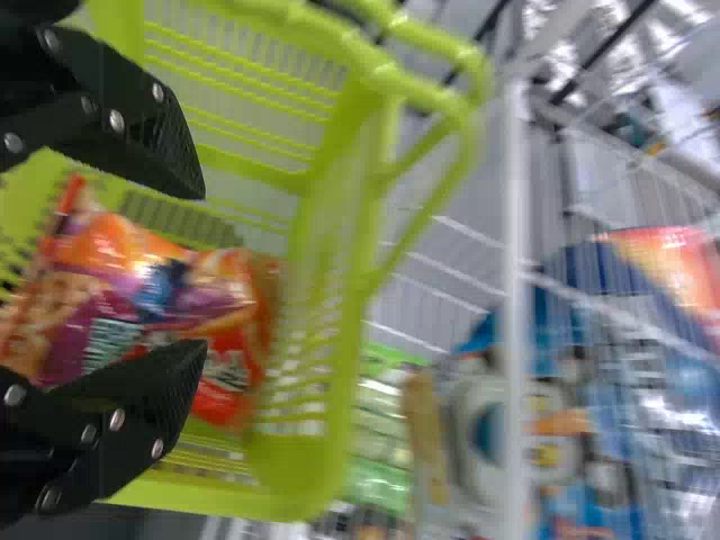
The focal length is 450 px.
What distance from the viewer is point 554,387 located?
35.0 cm

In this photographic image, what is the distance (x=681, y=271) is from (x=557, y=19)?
20.8cm

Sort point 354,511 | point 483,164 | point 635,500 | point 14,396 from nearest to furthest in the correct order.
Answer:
point 14,396, point 635,500, point 354,511, point 483,164

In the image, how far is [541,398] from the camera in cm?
35.4

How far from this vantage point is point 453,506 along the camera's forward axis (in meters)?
0.371

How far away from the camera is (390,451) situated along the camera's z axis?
0.681 m

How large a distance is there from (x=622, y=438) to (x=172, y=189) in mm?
321

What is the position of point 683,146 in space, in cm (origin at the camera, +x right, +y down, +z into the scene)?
(121.3, -46.1, 167.3)

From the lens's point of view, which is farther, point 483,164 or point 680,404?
point 483,164

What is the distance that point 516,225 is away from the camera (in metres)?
0.240

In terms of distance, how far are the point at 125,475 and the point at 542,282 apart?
0.670 feet

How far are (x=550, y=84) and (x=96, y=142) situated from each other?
9.762ft

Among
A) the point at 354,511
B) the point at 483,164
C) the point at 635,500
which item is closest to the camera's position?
the point at 635,500

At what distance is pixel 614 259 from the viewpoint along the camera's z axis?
34.7 centimetres

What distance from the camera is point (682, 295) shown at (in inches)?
12.77

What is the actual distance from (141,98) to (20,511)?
10.5 centimetres

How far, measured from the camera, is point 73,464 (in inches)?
3.97

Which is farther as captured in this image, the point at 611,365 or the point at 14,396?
the point at 611,365

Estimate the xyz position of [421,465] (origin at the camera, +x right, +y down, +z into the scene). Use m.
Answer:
(0.054, 0.189, 0.420)

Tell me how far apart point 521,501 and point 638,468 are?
184 millimetres

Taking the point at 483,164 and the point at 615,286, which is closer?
the point at 615,286

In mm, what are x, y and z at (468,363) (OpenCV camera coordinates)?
(97, 90, 414)

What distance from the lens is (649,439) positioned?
0.961ft
